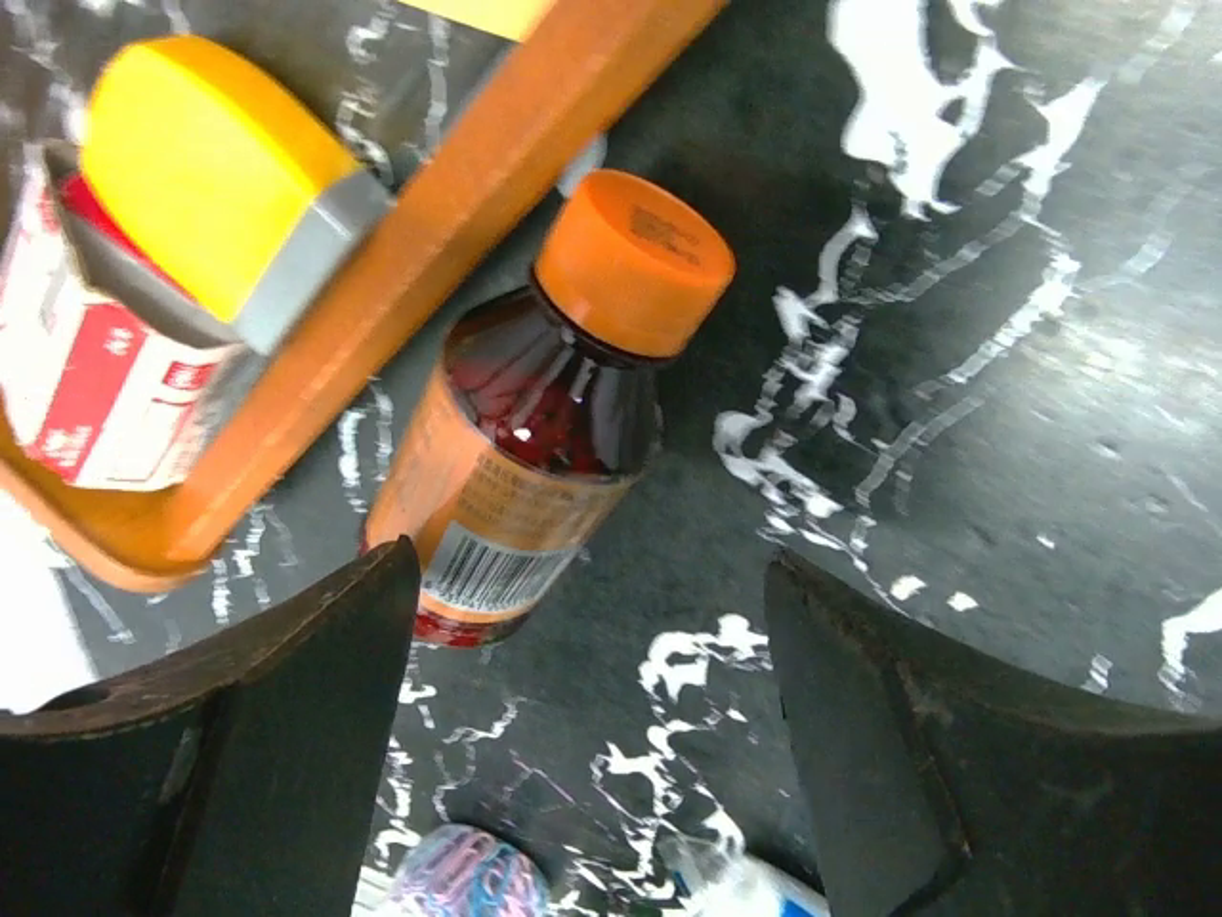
Prompt: How broad is the orange cap at (634,266)?
A: 5.4 cm B: 0.6 cm C: 1.3 cm D: 2.6 cm
Response: D: 2.6 cm

Prompt: Which lies at the greater depth: the orange cap at (634,266) or the red-and-white box at (111,358)?
A: the orange cap B: the red-and-white box
Response: B: the red-and-white box

